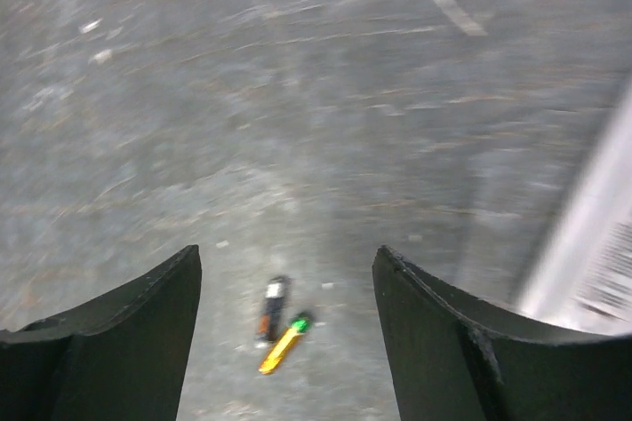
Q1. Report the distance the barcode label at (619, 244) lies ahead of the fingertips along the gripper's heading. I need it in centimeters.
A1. 1.0 centimeters from the fingertips.

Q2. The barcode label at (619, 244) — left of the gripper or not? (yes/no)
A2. no

